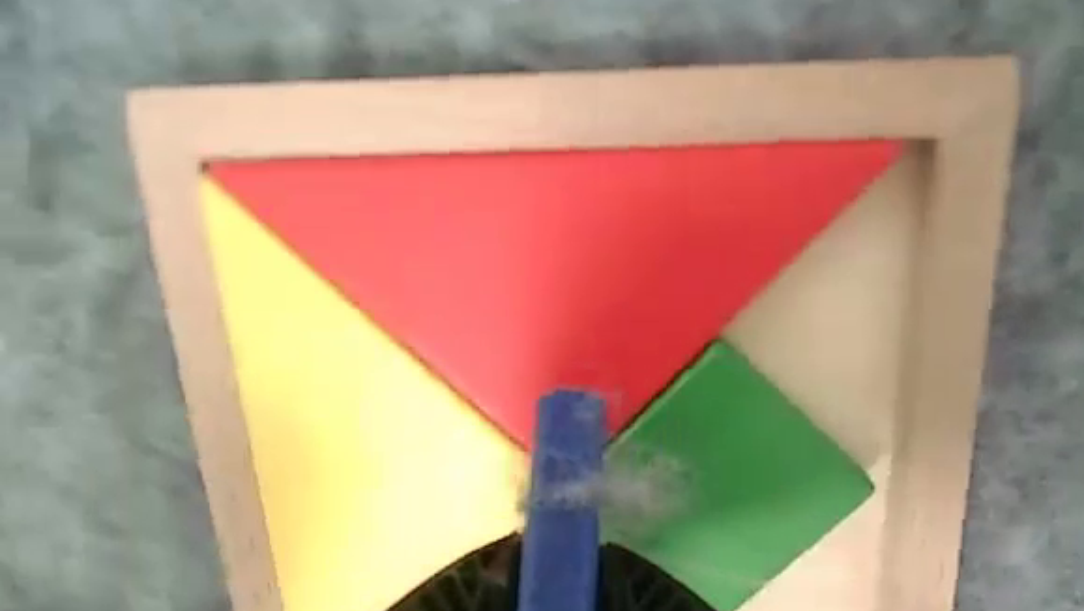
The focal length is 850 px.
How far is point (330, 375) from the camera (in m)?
0.14
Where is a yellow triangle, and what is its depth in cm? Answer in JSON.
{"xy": [339, 450], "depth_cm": 14.1}
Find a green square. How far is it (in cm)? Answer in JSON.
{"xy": [738, 476], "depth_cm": 13.4}
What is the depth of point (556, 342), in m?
0.13
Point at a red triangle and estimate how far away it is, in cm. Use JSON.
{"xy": [564, 240], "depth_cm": 12.4}
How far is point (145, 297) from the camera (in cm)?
14.6
